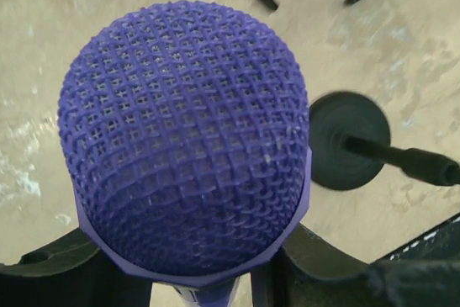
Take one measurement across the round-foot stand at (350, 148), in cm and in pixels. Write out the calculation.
Actual size ≈ 10.7 cm
Opposite edges: (350, 92), (350, 189)
Apparent size = 189 - 92 = 97 px
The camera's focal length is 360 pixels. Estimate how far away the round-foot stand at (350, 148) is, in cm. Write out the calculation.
Distance = focal length × actual size / apparent size = 360 × 10.7 / 97 = 39.7 cm
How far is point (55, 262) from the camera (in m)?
0.066
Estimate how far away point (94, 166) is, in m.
0.065
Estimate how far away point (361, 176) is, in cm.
40.3
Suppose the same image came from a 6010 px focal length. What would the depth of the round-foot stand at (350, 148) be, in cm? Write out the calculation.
Distance = focal length × actual size / apparent size = 6010 × 10.7 / 97 = 663.0 cm
